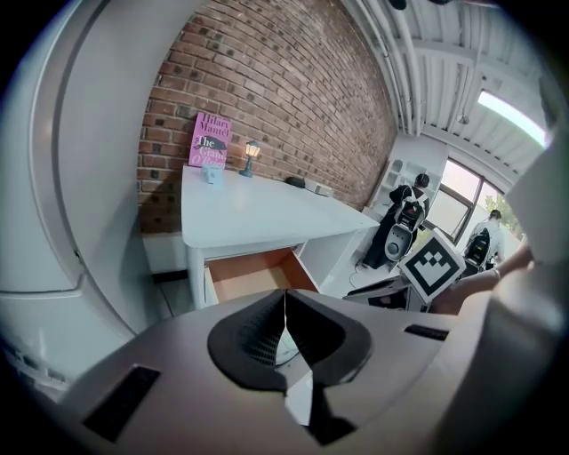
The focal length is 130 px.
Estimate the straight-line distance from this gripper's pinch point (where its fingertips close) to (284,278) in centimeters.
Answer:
39.5

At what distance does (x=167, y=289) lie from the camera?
2.119 ft

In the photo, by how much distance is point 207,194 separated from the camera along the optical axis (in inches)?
10.93

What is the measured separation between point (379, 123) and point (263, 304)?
2404 millimetres

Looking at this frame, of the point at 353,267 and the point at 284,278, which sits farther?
the point at 353,267

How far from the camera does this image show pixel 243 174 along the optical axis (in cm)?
64.2

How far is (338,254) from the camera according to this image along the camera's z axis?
0.870 metres

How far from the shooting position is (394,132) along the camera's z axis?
190.1cm

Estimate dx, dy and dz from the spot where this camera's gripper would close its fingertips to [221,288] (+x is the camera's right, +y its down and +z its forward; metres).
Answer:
(-0.185, 0.126, 0.235)

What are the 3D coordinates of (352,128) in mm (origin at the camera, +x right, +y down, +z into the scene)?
(701, -996, 1102)

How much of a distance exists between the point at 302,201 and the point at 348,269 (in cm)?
144.1

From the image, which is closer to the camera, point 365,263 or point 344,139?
point 344,139

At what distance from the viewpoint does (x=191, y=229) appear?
0.157 metres

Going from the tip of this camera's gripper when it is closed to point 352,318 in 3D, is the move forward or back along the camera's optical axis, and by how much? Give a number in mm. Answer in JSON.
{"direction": "back", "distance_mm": 57}

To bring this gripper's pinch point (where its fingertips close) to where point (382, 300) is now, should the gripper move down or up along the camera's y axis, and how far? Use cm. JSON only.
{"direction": "down", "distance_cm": 5.2}

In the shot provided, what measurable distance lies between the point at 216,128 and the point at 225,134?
49 millimetres

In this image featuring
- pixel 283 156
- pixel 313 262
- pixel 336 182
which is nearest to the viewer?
pixel 283 156

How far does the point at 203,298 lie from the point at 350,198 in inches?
84.21

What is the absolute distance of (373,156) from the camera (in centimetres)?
175.0

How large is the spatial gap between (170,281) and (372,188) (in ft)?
11.015

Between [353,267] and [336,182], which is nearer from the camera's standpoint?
[336,182]

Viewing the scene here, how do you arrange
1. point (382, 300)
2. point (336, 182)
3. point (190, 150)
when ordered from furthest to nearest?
point (336, 182) > point (190, 150) > point (382, 300)

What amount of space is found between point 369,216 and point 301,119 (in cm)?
197.2

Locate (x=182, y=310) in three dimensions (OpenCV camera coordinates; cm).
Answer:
(-59.5, 50.1, 60.4)

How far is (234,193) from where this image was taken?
1.140 ft

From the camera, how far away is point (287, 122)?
70.9cm

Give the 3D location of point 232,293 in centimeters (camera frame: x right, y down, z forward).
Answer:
(-14.7, 19.6, 35.0)
